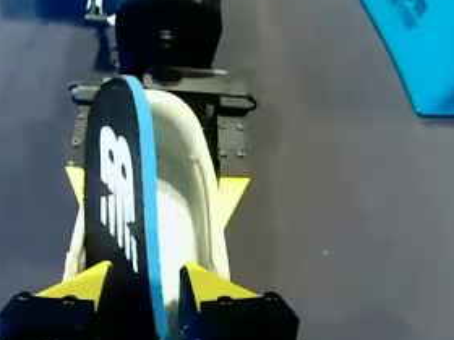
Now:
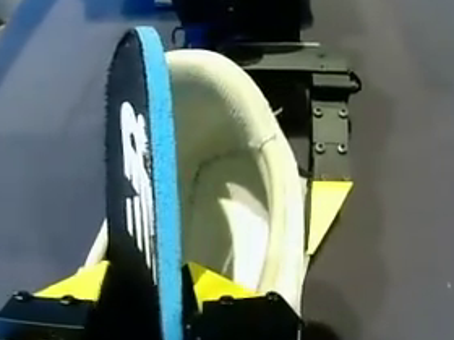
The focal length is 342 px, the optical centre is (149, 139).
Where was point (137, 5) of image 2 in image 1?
[52, 8]
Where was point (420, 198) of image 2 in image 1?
[301, 192]
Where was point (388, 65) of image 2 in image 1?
[277, 84]
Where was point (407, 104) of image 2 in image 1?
[292, 118]
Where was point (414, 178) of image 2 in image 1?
[295, 177]
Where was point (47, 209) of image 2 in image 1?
out of view
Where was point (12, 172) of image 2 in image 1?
out of view
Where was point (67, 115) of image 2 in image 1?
out of view
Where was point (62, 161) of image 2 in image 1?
out of view
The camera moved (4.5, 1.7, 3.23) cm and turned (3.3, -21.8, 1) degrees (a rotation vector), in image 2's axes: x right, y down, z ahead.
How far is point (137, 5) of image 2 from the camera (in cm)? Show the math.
In image 1: (52, 8)
Lens distortion: too large to triangulate
Depth by eye ≈ 36.3 cm
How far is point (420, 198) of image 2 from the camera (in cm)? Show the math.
In image 1: (301, 192)
Lens distortion: too large to triangulate
Depth by eye ≈ 15.8 cm
